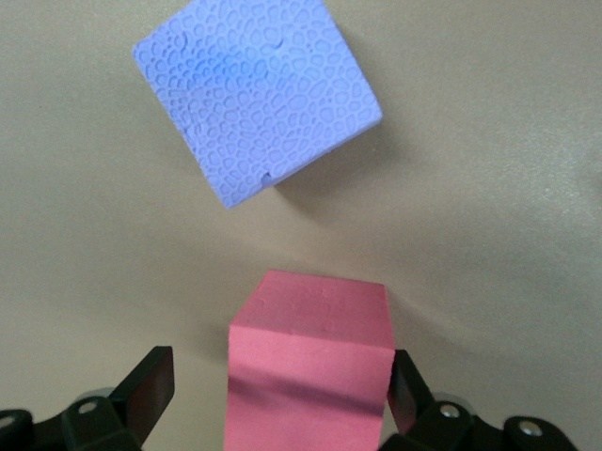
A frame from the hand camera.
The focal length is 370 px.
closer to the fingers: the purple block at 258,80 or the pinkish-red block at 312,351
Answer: pinkish-red block
